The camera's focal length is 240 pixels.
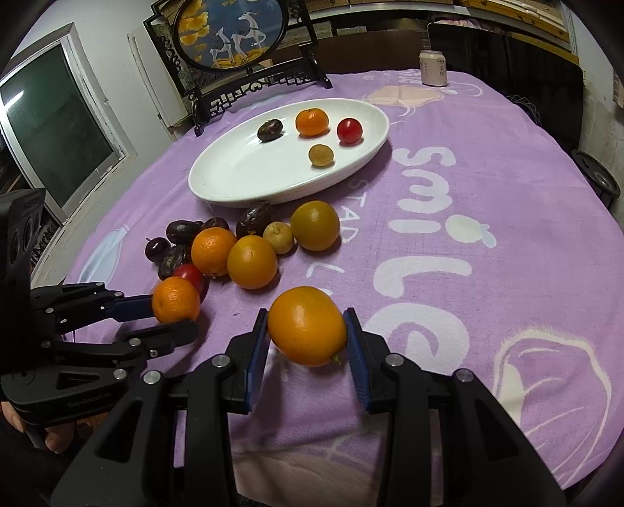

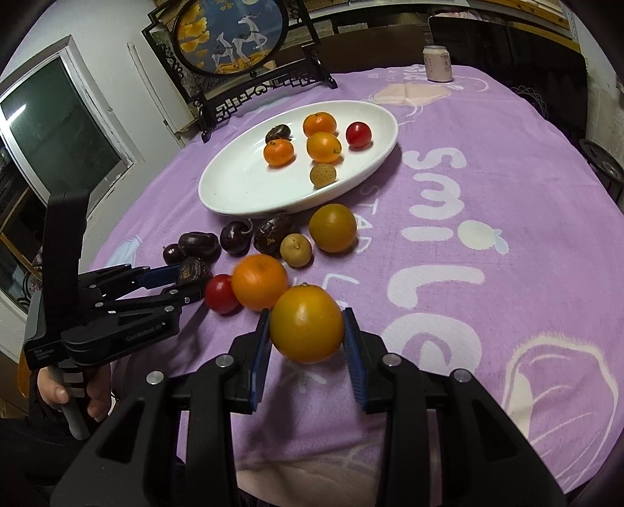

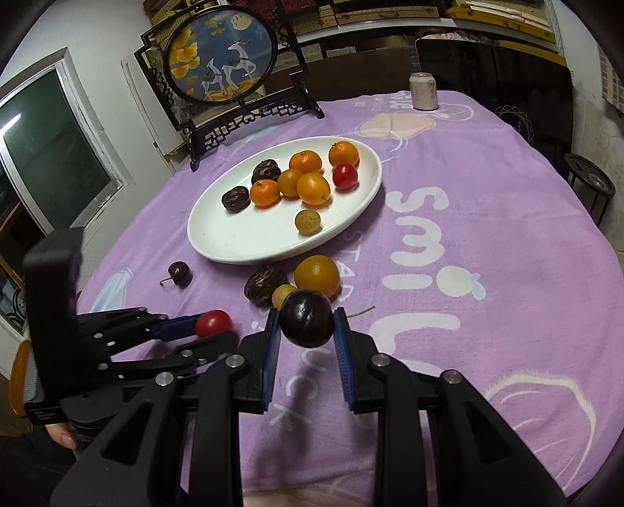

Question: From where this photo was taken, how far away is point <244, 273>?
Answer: 242 millimeters

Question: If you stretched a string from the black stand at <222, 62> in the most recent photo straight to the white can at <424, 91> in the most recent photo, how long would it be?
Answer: 505 millimeters

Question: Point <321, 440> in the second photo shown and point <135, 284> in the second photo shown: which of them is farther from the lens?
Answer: point <135, 284> in the second photo shown

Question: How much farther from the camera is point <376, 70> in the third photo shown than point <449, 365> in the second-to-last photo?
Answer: 798 millimeters

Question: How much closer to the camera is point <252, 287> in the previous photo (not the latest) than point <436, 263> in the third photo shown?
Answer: 30 millimeters

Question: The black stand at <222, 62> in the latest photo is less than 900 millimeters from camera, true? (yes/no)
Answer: yes

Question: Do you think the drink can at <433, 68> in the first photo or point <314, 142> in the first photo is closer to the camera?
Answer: point <314, 142> in the first photo

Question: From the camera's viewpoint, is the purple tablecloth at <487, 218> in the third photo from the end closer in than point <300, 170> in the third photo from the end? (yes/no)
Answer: yes

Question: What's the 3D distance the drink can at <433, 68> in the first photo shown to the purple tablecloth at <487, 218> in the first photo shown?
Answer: 460 millimeters

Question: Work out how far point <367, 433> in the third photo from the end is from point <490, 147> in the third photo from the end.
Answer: 310 millimeters

